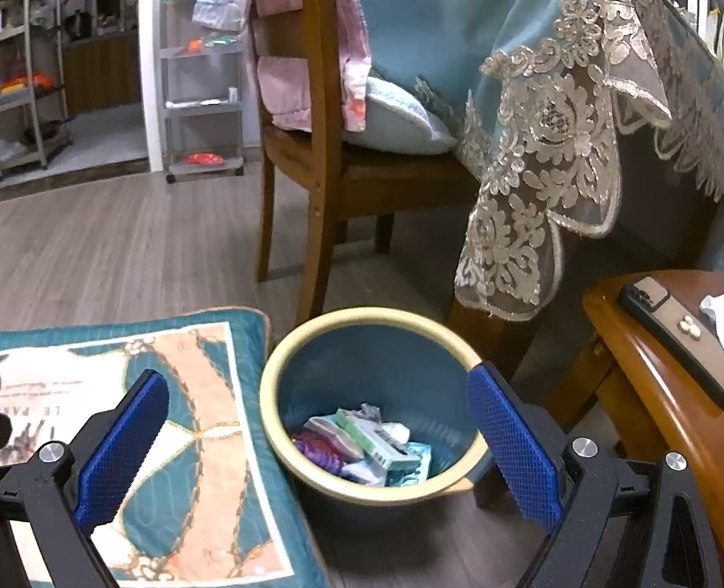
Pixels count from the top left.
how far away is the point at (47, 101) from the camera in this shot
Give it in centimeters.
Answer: 168.9
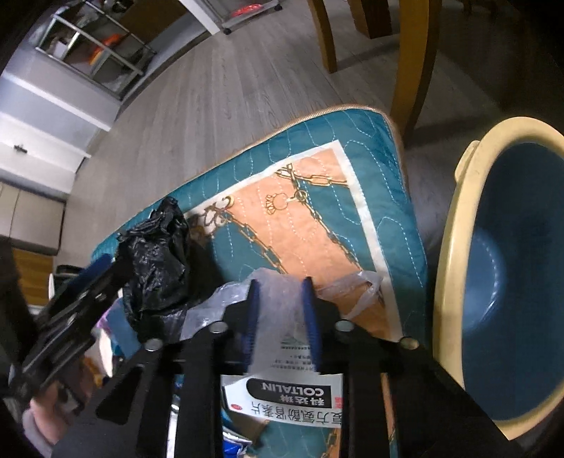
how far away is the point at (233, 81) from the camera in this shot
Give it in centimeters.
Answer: 60.4
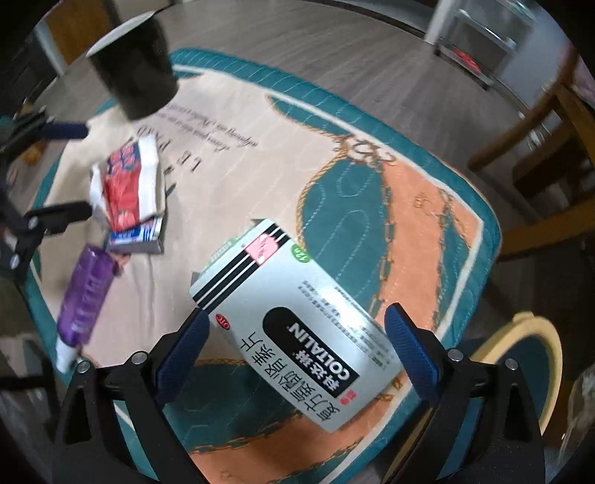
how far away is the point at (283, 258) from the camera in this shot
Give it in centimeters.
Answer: 13.4
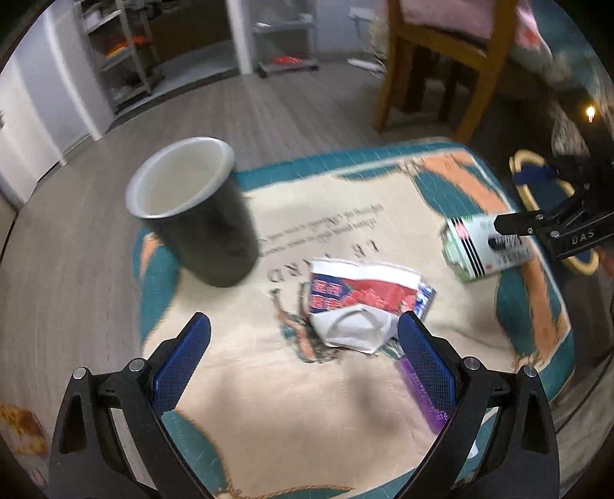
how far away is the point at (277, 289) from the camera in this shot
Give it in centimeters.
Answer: 21.4
